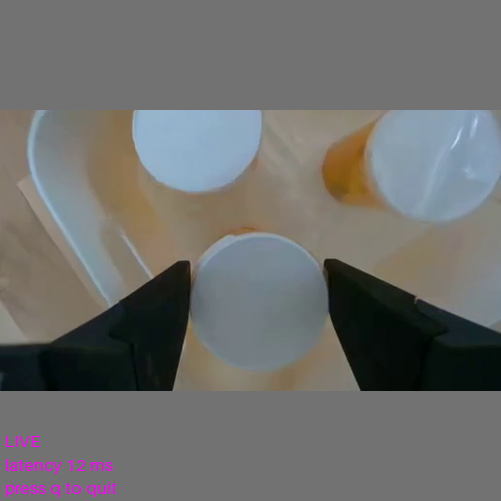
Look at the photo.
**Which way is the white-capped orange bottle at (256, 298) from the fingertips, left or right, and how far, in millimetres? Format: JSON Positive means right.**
{"right_mm": -3}

